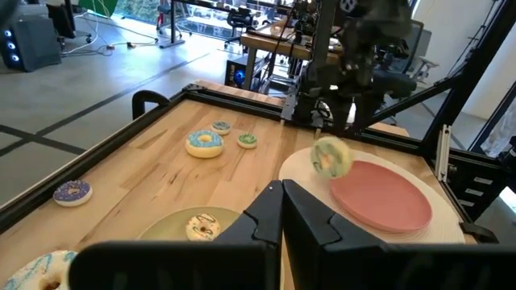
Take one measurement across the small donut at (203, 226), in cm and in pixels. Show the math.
Physical size: about 4.7 cm
Opposite edges: (186, 227), (219, 227)
Size in pixels = 219 - 186 = 33 px
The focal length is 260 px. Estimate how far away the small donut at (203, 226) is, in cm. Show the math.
Distance = focal length * physical size / size in pixels = 260 * 4.7 / 33 = 37.0 cm
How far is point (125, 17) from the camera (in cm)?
503.3
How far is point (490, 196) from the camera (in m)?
0.757
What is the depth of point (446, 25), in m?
3.535
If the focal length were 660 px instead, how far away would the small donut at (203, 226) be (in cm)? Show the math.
Distance = focal length * physical size / size in pixels = 660 * 4.7 / 33 = 94.0 cm
